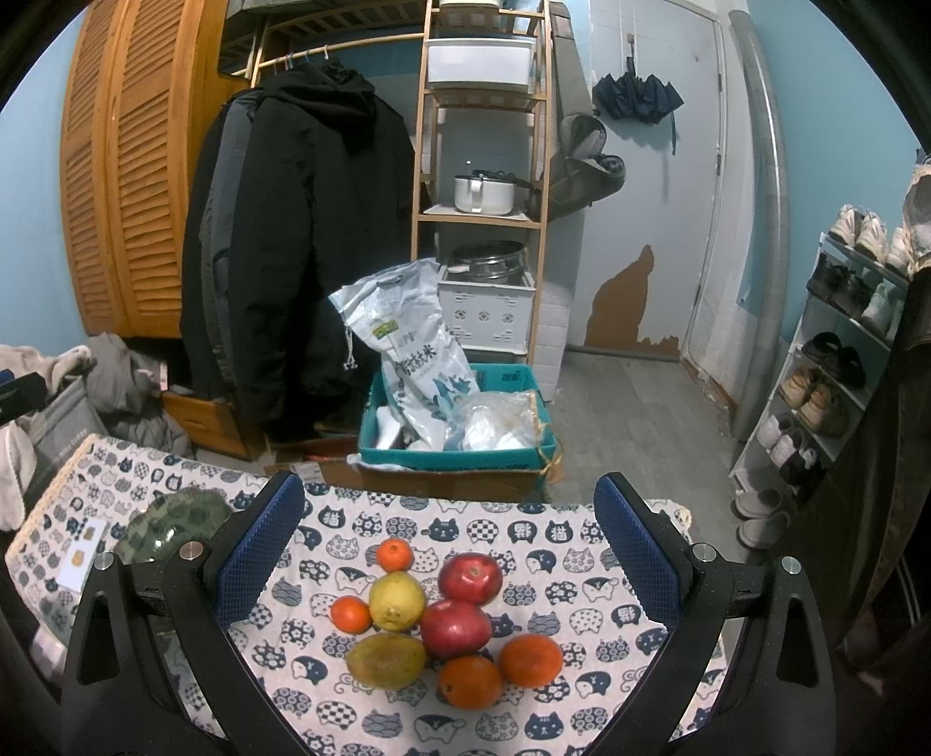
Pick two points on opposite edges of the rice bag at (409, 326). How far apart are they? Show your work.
Actual size ≈ 28.7 cm
Endpoints: (379, 273), (454, 406)
Size in pixels = √((454 − 379)² + (406 − 273)²) = 153 px
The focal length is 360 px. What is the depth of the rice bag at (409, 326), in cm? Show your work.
Distance = focal length × actual size ÷ size in pixels = 360 × 28.7 ÷ 153 = 67.5 cm
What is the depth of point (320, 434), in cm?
100.6
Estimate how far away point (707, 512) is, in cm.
85.7
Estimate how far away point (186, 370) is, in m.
0.992
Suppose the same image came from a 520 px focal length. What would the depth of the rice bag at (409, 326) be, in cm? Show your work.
Distance = focal length × actual size ÷ size in pixels = 520 × 28.7 ÷ 153 = 97.5 cm
